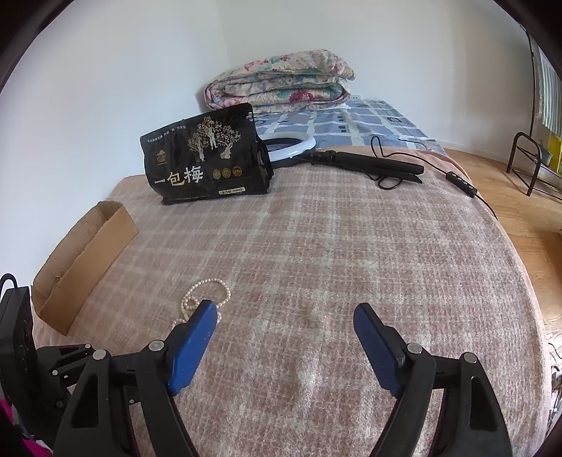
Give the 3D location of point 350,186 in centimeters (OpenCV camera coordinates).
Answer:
(10.6, -9.2, 32.4)

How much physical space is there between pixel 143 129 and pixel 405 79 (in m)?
1.543

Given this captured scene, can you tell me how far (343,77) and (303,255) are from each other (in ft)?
3.178

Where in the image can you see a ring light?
[291, 147]

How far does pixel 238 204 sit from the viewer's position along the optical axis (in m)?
0.338

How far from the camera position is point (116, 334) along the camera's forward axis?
0.189 metres

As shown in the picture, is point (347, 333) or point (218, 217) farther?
point (218, 217)

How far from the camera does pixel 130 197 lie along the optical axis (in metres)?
0.485

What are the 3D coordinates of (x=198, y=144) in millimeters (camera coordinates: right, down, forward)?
(-141, -166, 313)

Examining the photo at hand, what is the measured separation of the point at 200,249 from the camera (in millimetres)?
274

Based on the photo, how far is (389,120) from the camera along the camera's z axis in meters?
0.709

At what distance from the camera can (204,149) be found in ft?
1.038

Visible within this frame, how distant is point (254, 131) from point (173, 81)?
86.4 cm

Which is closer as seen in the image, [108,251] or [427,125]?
[108,251]

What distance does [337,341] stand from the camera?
0.532 ft

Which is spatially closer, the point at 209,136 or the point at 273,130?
the point at 209,136

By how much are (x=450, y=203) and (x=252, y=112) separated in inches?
13.09

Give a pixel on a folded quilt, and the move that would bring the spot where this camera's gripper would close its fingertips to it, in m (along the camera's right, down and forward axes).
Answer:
(281,80), offset (-0.011, -0.820, 0.688)

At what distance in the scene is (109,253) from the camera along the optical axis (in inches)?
10.97
